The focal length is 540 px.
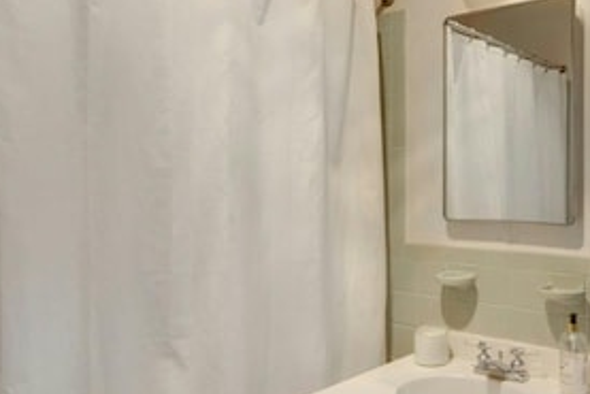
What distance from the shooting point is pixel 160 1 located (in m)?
1.33

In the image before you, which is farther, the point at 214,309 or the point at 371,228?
the point at 371,228

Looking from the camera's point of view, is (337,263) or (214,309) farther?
(337,263)

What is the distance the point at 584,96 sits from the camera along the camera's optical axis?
1286 millimetres

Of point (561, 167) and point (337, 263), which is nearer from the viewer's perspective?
point (561, 167)

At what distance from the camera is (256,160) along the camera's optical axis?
1.53 metres

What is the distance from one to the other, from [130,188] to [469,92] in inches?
37.7

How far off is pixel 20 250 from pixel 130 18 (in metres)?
0.53

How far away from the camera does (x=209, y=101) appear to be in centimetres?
142

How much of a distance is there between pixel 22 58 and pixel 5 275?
0.40 metres

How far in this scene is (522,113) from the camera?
1.44 metres

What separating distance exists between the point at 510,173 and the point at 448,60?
1.33ft

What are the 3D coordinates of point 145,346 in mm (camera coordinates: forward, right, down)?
(1318, -307, 335)

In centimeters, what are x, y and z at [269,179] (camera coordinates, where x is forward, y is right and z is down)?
(155, -5, -5)

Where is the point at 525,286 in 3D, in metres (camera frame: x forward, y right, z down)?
(1.41, 0.65, 0.26)

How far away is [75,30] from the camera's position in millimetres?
1241

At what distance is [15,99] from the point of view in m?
1.16

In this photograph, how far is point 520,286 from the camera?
4.67ft

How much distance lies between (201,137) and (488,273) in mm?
869

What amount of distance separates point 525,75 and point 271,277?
91 centimetres

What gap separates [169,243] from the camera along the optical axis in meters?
1.34
